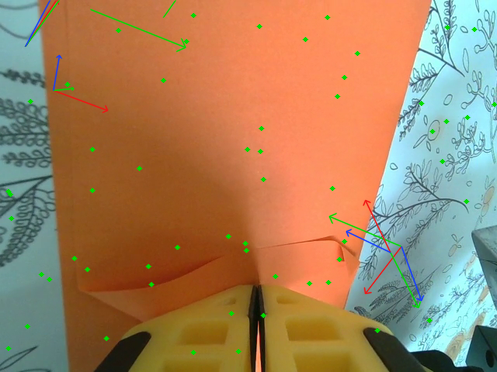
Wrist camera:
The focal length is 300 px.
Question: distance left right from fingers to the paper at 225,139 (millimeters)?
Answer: 8 millimeters to the left

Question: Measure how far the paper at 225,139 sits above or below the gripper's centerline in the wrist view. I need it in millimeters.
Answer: 50 millimeters up

